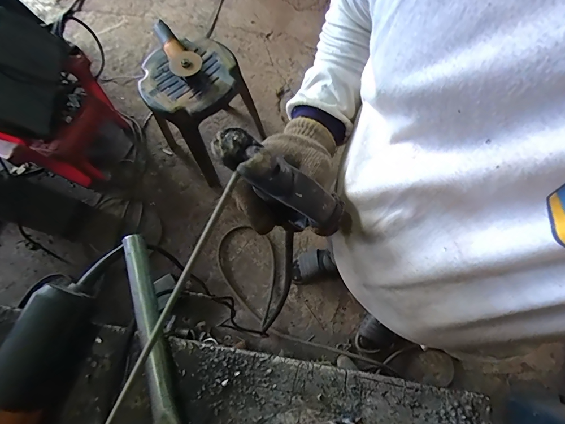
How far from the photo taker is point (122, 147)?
1.495 metres

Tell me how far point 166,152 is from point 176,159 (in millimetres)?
52

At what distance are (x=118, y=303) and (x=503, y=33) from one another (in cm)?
74.1

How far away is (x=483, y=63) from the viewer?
15.9 cm

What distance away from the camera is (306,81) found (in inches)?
15.36

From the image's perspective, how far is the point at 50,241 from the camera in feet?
4.564

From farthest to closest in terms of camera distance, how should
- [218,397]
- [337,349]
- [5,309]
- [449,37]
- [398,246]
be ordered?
1. [337,349]
2. [5,309]
3. [218,397]
4. [398,246]
5. [449,37]

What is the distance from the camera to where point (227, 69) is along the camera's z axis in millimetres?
1081

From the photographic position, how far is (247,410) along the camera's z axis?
1.125 ft

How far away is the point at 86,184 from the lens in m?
1.411

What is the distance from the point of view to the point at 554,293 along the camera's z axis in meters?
0.175

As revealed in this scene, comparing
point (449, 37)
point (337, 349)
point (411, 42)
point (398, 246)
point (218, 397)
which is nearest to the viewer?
point (449, 37)

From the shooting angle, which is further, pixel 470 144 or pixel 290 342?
pixel 290 342

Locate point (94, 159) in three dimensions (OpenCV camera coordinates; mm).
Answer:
(-768, -219, 1402)

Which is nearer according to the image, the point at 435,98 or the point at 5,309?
the point at 435,98

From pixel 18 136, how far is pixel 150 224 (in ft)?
1.722

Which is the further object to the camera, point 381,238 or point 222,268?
point 222,268

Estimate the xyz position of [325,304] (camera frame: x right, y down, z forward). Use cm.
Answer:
(16.2, 34.4, 122.7)

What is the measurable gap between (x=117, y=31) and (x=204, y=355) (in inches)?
73.90

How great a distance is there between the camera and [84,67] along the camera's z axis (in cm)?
137.1

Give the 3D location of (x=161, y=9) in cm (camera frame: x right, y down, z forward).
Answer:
(-62.5, -105.5, 173.0)

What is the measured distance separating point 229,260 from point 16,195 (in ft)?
2.460

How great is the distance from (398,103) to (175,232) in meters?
1.233
